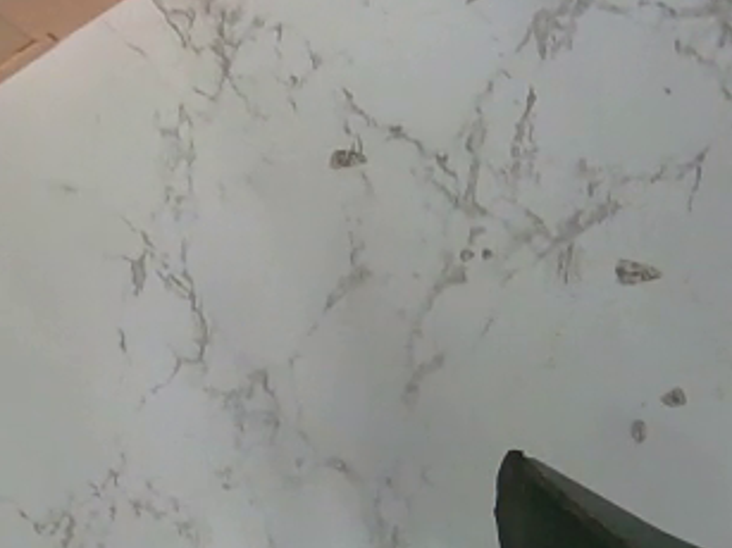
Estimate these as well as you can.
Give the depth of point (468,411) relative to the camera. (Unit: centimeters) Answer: 25.7 cm
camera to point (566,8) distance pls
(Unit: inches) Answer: 10.7 in
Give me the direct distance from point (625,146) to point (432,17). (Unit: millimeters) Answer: 66 mm
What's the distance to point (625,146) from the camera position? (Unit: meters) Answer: 0.262 m
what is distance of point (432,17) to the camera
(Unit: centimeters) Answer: 28.1 cm
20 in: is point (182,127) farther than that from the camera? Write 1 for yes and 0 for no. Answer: 0
